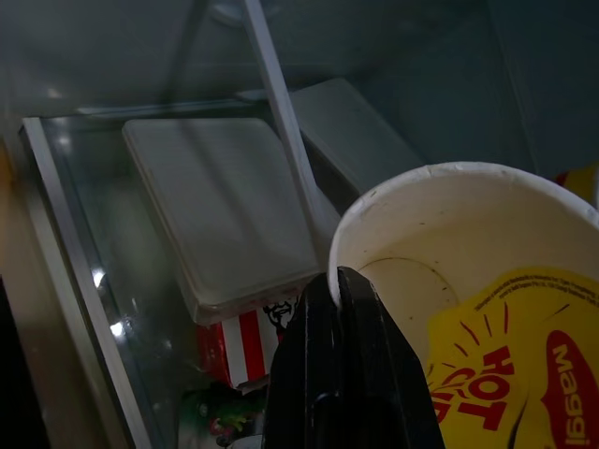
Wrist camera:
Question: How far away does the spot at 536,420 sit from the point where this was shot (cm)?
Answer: Approx. 11.1 cm.

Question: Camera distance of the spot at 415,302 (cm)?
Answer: Approx. 15.2 cm.

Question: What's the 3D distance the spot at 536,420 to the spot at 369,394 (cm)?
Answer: Approx. 8.1 cm.

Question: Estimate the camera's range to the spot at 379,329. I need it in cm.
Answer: Approx. 7.5 cm.

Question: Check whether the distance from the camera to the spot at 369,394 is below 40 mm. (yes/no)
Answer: No.

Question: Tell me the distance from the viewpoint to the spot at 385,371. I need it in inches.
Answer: Approx. 2.6 in.

